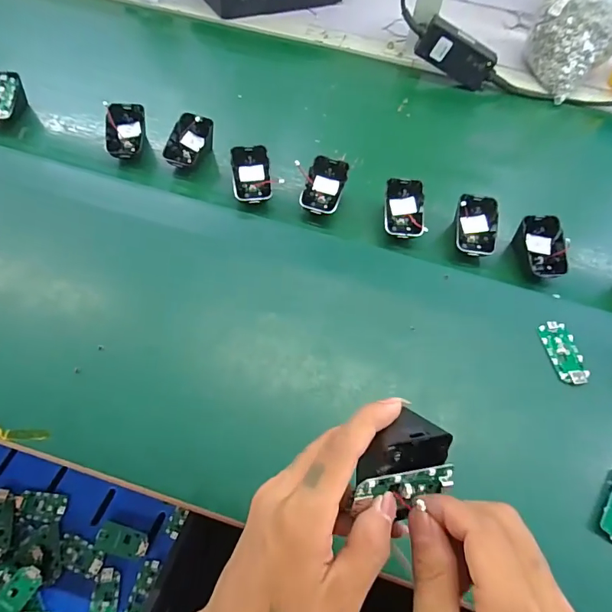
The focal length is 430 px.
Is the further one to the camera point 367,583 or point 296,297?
point 296,297

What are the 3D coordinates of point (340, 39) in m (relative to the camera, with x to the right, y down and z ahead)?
(0.058, -0.445, 0.715)

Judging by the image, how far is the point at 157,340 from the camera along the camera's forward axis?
0.407 metres

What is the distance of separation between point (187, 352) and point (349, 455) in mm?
239

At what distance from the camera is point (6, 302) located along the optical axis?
415 millimetres

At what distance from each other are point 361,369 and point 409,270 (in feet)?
0.440

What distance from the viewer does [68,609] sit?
471 mm

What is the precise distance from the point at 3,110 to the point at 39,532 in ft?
1.701

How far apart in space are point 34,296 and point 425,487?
0.392 meters

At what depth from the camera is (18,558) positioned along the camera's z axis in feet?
1.600

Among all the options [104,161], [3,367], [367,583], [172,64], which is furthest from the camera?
[172,64]

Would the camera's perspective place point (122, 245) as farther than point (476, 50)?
No

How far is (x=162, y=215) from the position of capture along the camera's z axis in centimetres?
47.8

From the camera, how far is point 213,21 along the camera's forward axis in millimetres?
752

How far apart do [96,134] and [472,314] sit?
516mm

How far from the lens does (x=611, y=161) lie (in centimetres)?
74.3

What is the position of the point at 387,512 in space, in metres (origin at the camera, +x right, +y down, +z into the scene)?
(0.043, 0.108, 0.224)

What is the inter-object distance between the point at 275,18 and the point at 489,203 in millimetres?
550

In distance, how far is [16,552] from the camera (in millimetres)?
492

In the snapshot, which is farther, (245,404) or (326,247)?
(326,247)

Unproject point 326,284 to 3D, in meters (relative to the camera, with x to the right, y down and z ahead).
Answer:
(0.022, -0.024, 0.463)

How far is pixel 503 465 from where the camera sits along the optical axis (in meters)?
0.371

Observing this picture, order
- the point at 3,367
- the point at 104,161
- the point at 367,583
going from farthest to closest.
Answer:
the point at 104,161 → the point at 3,367 → the point at 367,583
